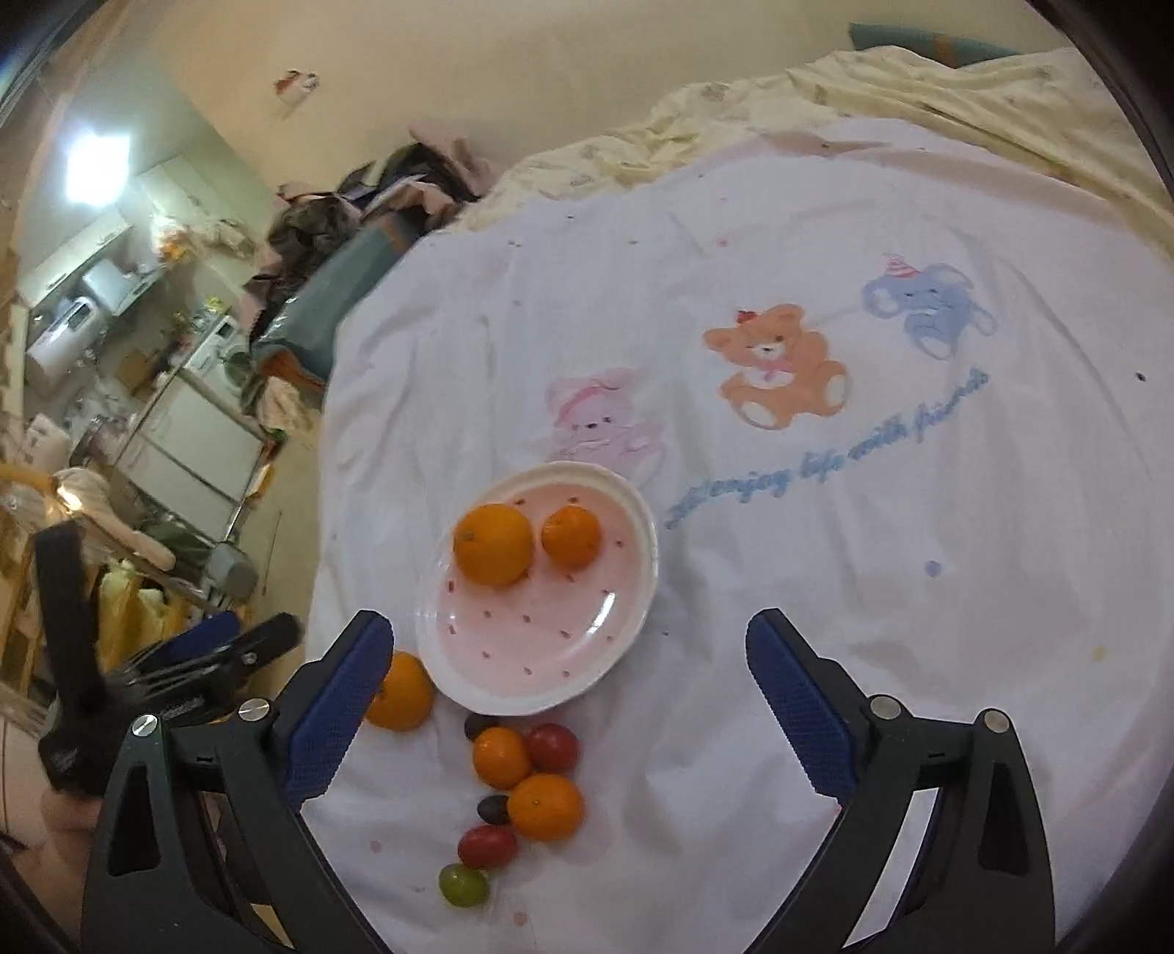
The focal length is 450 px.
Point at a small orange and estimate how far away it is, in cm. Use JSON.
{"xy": [571, 536], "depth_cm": 30.8}
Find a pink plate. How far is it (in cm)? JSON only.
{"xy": [632, 602], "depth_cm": 27.7}
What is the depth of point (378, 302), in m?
0.617
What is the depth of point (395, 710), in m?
0.278
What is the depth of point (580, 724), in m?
0.255
